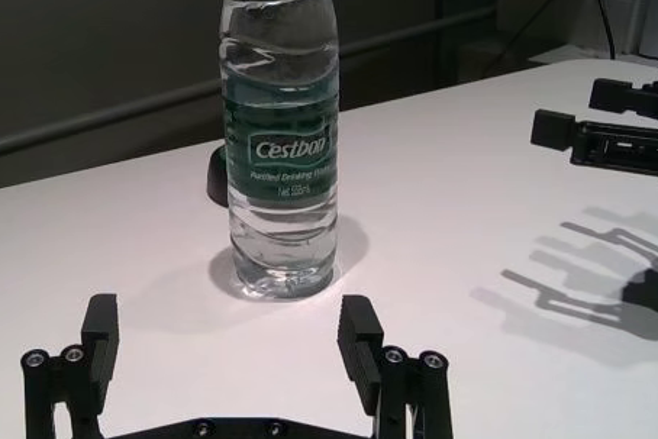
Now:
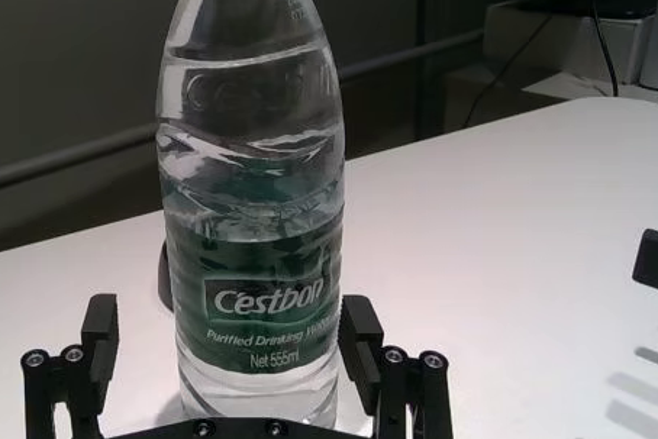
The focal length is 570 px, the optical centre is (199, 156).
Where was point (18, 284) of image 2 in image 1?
[97, 190]
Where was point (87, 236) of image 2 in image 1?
[147, 160]
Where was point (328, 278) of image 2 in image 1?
[328, 139]
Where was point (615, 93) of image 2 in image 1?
[611, 58]
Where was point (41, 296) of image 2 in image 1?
[116, 197]
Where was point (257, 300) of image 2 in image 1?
[282, 148]
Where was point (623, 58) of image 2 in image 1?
[623, 30]
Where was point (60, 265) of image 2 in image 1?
[127, 178]
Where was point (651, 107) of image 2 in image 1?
[629, 68]
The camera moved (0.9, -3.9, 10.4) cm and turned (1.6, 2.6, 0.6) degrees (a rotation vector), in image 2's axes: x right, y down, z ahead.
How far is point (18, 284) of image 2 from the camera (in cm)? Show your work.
Same point in image 1: (97, 190)
Lens distortion: small
Corrected for the turn = (97, 190) rotated by (-1.6, -2.6, -0.6) degrees = (70, 208)
Parallax in y = 208 - 284 = -76 px
Pixels from centre = 208 - 156 = 52 px
Depth = (focal length × move down - pixels from centre × move ahead) / parallax = (570 × (-3.9) - 52 × 10.4) / (-76) = (-2223 - 540.8) / (-76) = -2763.8 / (-76) = 36.4 cm
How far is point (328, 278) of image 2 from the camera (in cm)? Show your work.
Same point in image 1: (328, 139)
Lens distortion: small
Corrected for the turn = (328, 139) rotated by (-1.6, -2.6, -0.6) degrees = (301, 154)
Parallax in y = 154 - 278 = -124 px
Pixels from centre = 154 - 156 = -2 px
Depth = (focal length × move down - pixels from centre × move ahead) / parallax = (570 × (-3.9) - (-2) × 10.4) / (-124) = (-2223 - (-20.8)) / (-124) = -2202.2 / (-124) = 17.8 cm
